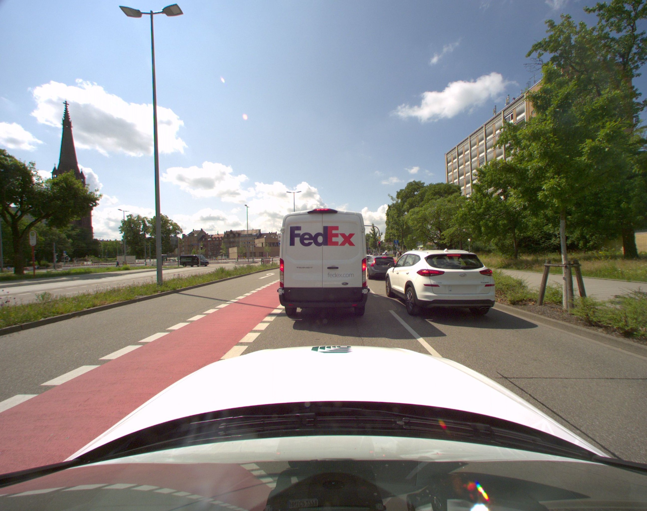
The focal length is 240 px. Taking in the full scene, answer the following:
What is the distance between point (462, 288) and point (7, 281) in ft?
91.1

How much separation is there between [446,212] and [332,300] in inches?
1071

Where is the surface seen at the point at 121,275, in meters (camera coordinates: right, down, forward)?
(-19.22, 1.96, 22.59)

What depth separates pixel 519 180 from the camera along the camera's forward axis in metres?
6.00

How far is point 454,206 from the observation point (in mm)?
27824

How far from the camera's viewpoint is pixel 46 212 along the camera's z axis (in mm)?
22462

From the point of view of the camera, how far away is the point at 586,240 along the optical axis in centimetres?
2269

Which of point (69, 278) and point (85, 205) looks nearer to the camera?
point (69, 278)

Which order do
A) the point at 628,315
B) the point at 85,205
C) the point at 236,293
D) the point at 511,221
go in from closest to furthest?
the point at 628,315
the point at 236,293
the point at 511,221
the point at 85,205

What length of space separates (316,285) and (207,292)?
711 centimetres

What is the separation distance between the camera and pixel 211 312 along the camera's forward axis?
661 centimetres

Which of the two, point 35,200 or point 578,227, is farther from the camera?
point 35,200

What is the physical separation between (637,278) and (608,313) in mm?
8008

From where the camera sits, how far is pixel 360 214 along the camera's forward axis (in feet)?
17.8

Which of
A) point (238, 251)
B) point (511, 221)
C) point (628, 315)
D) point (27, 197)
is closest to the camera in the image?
point (628, 315)

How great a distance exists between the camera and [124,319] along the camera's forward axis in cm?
588

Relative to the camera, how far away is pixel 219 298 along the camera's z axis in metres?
8.73

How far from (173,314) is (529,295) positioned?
9.67 m

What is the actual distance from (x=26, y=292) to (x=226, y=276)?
9.85 m

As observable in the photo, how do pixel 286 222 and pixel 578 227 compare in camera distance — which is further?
pixel 578 227

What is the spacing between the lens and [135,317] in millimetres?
6095

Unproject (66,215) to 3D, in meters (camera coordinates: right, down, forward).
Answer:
(-25.70, -3.72, 23.80)

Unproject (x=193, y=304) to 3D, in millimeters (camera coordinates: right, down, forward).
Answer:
(-4281, 1569, 7681)
